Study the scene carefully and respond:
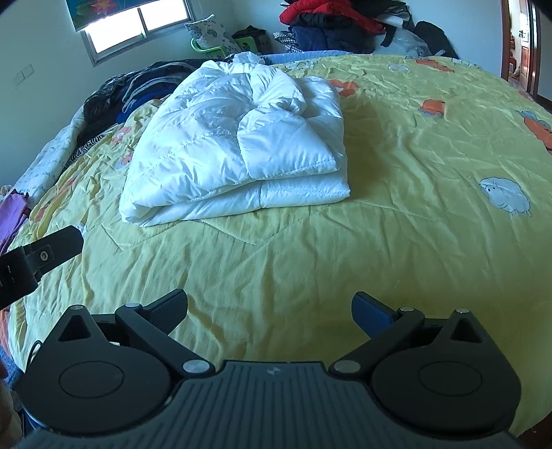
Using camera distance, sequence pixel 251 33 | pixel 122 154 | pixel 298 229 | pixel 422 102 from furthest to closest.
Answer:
pixel 251 33 → pixel 122 154 → pixel 422 102 → pixel 298 229

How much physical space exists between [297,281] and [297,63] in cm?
73.6

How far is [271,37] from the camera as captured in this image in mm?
2099

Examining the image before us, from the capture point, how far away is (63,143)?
2.438 feet

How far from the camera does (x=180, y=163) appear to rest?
22.4 centimetres

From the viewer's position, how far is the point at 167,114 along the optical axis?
29.9cm

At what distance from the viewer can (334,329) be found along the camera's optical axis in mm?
172

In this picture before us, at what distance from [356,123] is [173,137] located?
0.26 metres

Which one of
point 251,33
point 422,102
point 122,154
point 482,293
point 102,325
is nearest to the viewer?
point 102,325

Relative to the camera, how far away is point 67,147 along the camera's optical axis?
2.403 ft

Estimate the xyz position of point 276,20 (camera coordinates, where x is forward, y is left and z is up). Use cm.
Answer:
(193.1, -3.6, 210.7)

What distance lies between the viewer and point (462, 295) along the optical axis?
0.507 ft

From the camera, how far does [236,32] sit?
2.08 metres

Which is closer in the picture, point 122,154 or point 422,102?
point 422,102

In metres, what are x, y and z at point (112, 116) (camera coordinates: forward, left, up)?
(0.808, 0.640, 0.460)

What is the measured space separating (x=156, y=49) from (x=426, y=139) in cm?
244.8

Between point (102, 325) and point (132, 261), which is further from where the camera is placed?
point (132, 261)

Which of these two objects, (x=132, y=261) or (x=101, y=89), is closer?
(x=132, y=261)

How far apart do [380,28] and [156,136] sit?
1762 mm

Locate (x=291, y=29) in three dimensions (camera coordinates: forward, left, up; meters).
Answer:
(1.323, -0.123, 1.345)

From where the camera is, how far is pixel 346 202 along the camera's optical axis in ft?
0.82

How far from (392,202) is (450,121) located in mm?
243

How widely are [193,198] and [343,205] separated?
0.15 m
